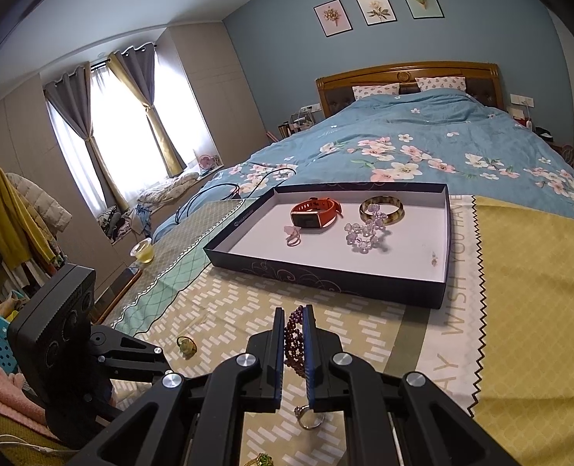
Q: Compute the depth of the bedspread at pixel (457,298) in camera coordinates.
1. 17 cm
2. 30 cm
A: 1
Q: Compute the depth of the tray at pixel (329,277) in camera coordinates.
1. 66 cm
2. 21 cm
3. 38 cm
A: 2
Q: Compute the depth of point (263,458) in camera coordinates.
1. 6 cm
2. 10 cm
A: 2
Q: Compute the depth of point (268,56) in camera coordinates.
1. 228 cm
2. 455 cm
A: 1
